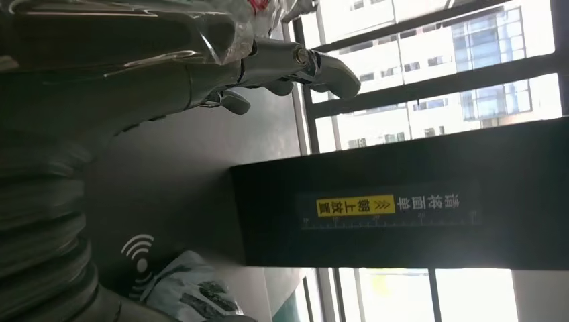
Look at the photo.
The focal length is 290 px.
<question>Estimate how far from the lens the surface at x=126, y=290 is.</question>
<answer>25.2 centimetres</answer>
